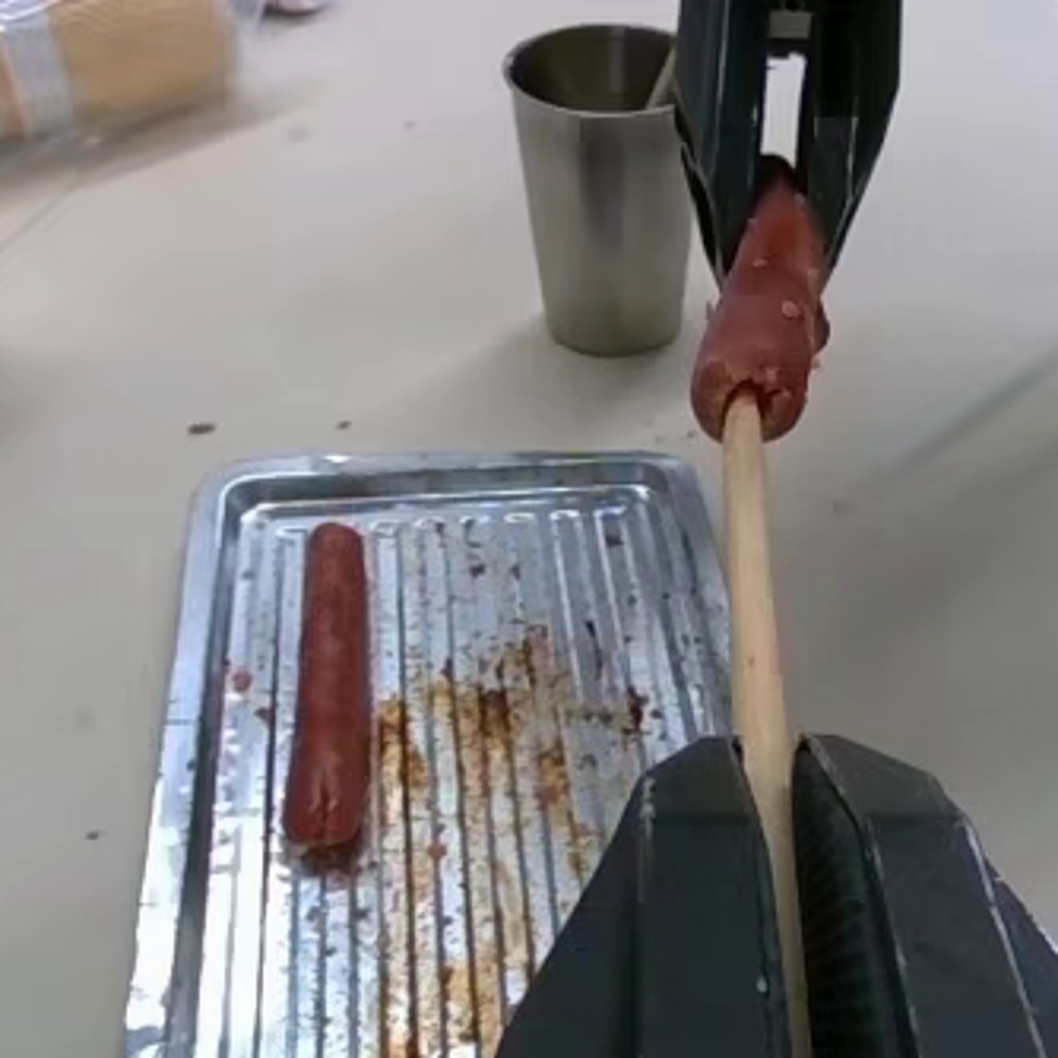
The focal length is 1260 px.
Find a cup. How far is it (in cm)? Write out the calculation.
Pixel: (600, 188)
Edge pixels: (585, 23), (619, 357)
Size in pixels = √((619 - 585)² + (357 - 23)²) = 336 px
Real size ≈ 10.2 cm
Depth = focal length · real size / size in pixels = 1260 · 10.2 / 336 = 38.2 cm
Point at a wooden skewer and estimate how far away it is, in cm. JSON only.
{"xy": [752, 622], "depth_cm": 11.7}
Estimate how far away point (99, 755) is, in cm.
28.9
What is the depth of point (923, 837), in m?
0.08
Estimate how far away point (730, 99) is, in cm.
19.4
